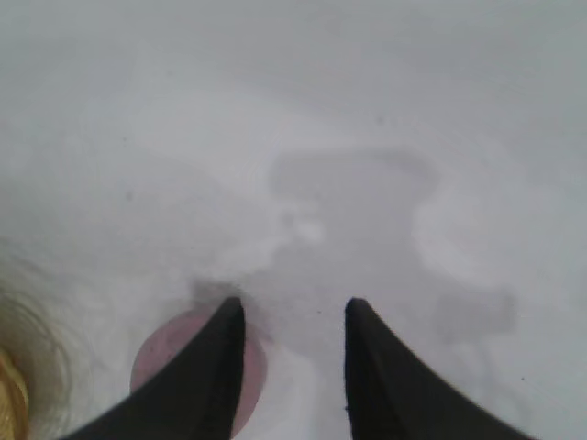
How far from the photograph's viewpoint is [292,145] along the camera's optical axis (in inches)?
9.59

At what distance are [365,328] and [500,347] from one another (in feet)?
0.504

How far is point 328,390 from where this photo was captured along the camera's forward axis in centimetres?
23.6

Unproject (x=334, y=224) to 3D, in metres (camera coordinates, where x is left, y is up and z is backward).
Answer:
(-0.019, -0.007, -0.239)

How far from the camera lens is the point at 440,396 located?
3.07 inches

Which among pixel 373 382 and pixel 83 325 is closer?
pixel 373 382

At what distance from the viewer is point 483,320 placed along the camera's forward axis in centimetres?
22.8

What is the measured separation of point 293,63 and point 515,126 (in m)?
0.114

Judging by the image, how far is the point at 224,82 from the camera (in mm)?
250

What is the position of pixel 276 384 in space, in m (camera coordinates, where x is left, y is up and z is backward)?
(0.010, -0.089, -0.239)

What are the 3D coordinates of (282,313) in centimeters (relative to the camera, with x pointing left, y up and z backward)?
(0.7, -5.3, -24.0)

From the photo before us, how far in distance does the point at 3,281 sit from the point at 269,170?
0.160 metres

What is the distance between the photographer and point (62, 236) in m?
0.258

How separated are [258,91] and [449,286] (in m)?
0.139

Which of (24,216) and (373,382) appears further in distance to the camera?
(24,216)

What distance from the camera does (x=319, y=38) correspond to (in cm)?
24.4

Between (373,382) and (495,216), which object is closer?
(373,382)

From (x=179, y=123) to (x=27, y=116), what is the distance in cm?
8.8

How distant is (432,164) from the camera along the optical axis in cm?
23.4

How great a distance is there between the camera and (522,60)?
231mm

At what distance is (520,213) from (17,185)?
264 mm
